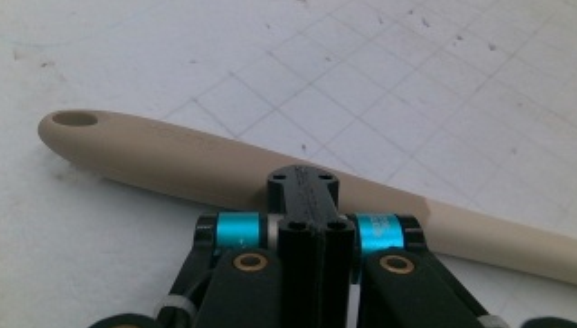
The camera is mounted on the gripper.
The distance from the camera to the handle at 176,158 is 4 in.
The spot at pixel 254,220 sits 3 in from the camera.
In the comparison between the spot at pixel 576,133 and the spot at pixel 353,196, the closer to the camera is the spot at pixel 353,196.
